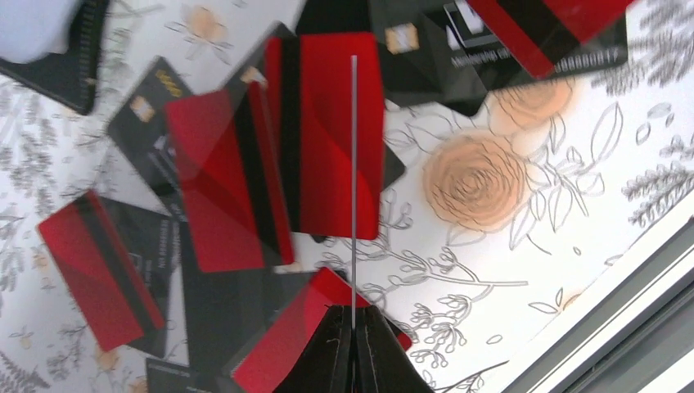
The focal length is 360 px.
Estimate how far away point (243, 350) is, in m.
0.184
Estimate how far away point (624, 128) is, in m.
0.125
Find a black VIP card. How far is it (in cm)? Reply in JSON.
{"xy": [148, 229], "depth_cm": 18.7}
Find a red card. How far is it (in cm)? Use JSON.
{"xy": [309, 59], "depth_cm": 15.0}
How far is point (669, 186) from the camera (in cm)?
12.4
